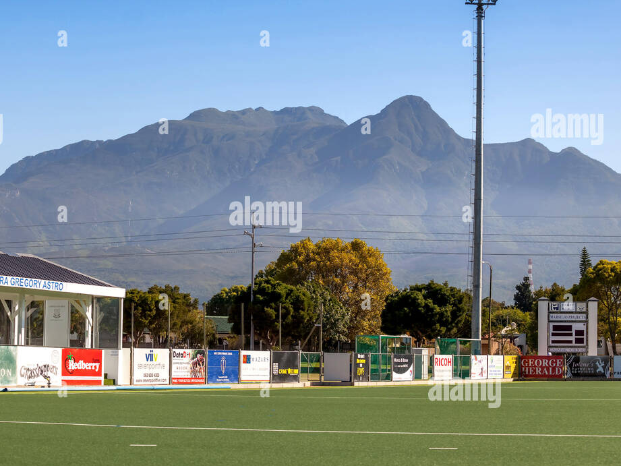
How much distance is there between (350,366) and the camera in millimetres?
45589

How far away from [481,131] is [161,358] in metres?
24.1

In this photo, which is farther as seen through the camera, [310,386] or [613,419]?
[310,386]

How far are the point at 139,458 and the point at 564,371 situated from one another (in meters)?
51.8

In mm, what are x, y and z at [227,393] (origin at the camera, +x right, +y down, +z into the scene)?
(-2790, 5400, 31486)

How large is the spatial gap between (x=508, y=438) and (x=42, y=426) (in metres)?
6.82

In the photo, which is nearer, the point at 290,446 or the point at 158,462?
the point at 158,462

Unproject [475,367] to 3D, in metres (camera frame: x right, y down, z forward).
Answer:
(8.97, 7.33, 51.76)

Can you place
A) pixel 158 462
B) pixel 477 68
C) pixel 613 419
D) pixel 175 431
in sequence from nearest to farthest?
pixel 158 462
pixel 175 431
pixel 613 419
pixel 477 68

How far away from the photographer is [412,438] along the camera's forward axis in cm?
1293

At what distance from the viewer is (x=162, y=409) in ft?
65.1

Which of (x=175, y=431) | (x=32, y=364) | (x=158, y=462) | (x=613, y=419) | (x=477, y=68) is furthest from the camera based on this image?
(x=477, y=68)

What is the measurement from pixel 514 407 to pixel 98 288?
20962 millimetres

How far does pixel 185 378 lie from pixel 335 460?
98.1ft

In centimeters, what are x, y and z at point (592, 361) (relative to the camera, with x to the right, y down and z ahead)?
(1709, 783, 5790)

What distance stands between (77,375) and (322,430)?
875 inches

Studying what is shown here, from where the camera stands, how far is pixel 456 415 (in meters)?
18.9

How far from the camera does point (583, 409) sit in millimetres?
21499

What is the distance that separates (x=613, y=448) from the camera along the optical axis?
38.5ft

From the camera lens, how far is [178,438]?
12.2 metres

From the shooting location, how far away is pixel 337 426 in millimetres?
15074

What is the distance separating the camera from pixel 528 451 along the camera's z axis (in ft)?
36.6

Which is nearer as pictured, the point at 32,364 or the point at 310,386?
the point at 32,364
